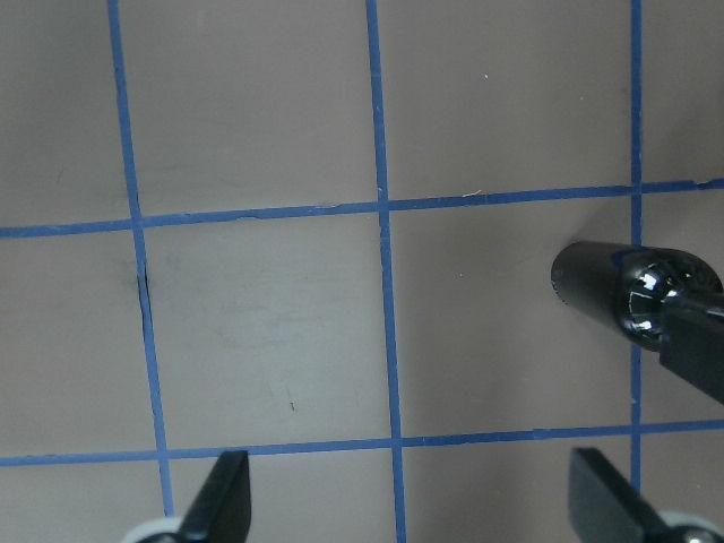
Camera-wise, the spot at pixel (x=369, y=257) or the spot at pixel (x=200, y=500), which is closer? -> the spot at pixel (x=200, y=500)
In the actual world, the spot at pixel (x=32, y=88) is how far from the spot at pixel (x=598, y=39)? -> 53.7 cm
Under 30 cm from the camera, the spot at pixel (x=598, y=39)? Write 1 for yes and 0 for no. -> 0
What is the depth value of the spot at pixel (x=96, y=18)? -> 48.9 cm
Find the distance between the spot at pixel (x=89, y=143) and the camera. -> 50.3 cm
